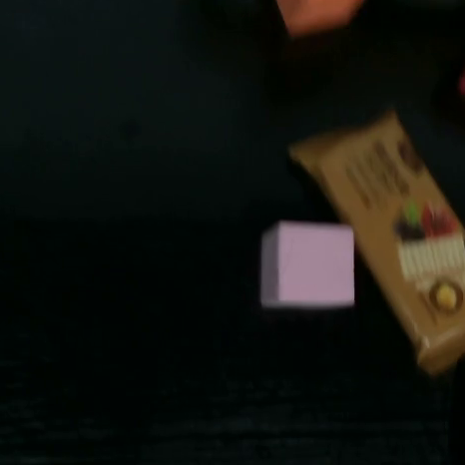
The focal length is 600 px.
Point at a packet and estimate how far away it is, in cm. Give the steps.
Location: (450, 303)
Edge pixels: (365, 260), (450, 208)
Apparent size = √((450 − 365)² + (260 − 208)²) = 100 px
Actual size ≈ 5.3 cm
Distance from the camera = focal length × actual size / apparent size = 600 × 5.3 / 100 = 31.8 cm
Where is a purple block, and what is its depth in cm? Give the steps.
Location: (305, 256)
Edge pixels: (261, 264), (353, 264)
Apparent size = 353 − 261 = 92 px
Actual size ≈ 4.5 cm
Distance from the camera = focal length × actual size / apparent size = 600 × 4.5 / 92 = 29.3 cm
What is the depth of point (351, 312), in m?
0.308
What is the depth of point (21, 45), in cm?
29.7
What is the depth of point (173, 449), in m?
0.275
